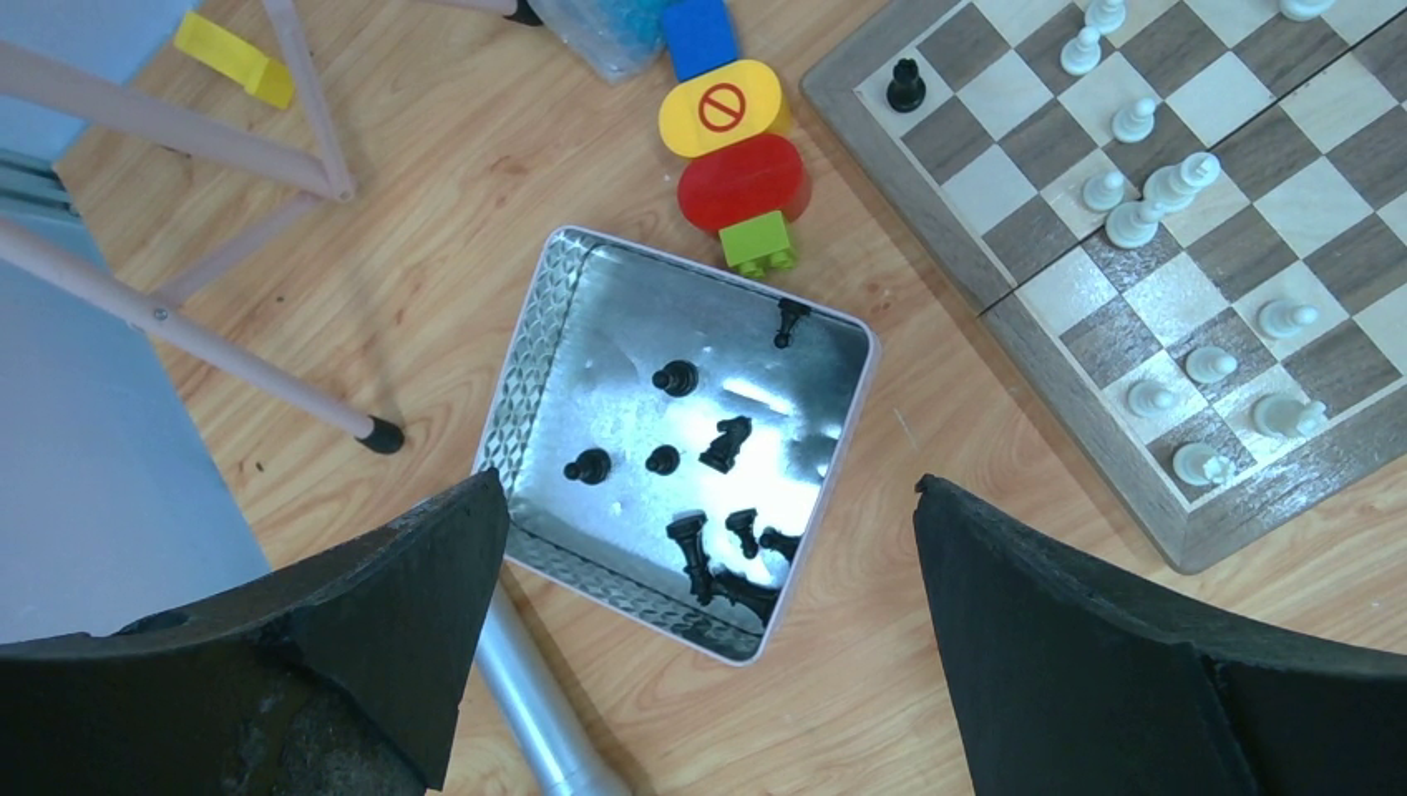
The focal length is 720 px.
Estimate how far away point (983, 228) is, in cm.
32.4
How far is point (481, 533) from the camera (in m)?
0.13
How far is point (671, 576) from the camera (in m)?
0.39
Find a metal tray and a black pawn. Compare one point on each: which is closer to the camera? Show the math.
Metal tray: at (632, 307), depth ≈ 39.4 cm
Black pawn: at (906, 92), depth ≈ 32.3 cm
Comparison: 32.3 < 39.4
Closer to the camera: black pawn
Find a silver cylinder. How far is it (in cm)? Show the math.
Location: (569, 766)
Edges: (510, 723), (560, 692)
Size in the image = √((560 − 510)² + (723 − 692)²) = 59 px
Real size ≈ 3.0 cm
Distance = focal length × real size ÷ size in the image = 720 × 3.0 ÷ 59 = 36.6 cm
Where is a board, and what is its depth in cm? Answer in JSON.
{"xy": [1276, 90], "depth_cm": 29.3}
